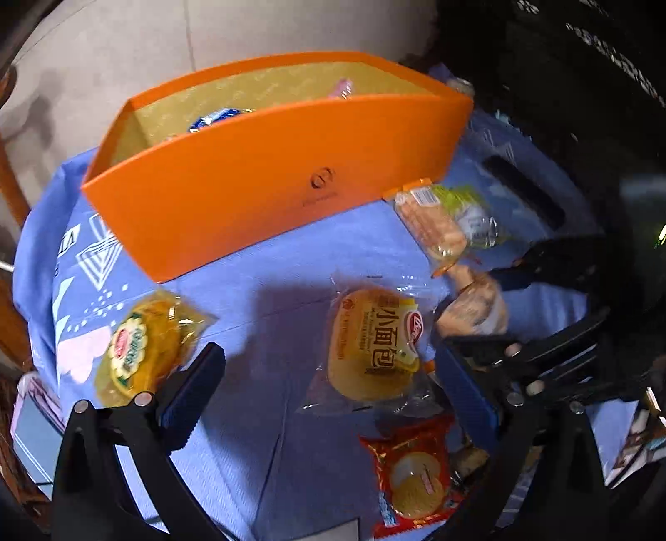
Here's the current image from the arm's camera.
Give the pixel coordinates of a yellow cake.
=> (142, 350)
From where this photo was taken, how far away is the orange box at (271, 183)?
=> The camera is 16.9cm from the orange box at (271, 183).
